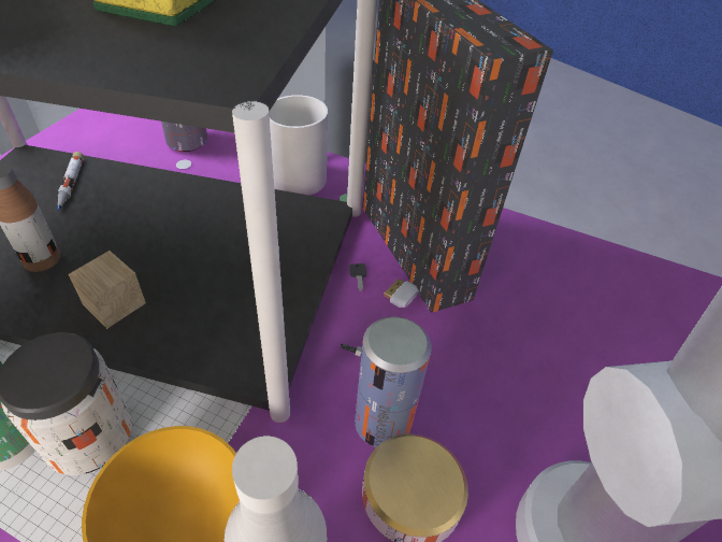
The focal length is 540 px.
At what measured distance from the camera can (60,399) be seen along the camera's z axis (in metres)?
0.39

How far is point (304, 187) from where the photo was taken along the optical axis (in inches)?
29.06

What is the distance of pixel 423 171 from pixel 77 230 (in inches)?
17.08

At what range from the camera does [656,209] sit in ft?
6.80

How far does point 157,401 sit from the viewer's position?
1.690 feet

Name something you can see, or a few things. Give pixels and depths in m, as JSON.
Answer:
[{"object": "can", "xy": [390, 379], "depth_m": 0.413}, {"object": "jar", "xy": [65, 402], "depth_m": 0.389}, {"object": "key", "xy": [358, 273], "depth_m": 0.648}]

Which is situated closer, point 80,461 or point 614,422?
point 614,422

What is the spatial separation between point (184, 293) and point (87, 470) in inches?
8.21

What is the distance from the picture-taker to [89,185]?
715 mm

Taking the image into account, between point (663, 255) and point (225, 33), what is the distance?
1901 mm

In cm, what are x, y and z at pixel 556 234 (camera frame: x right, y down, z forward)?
(25.0, -4.7, 72.1)

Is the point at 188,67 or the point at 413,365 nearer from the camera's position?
the point at 188,67

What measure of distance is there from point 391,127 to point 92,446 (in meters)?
0.43

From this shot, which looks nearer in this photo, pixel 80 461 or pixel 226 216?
pixel 80 461

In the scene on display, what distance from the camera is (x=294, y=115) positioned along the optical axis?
743mm

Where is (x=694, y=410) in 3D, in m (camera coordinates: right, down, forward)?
(0.165, 0.069, 0.284)

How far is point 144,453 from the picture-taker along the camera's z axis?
1.469ft

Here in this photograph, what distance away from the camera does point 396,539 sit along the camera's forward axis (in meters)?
0.43
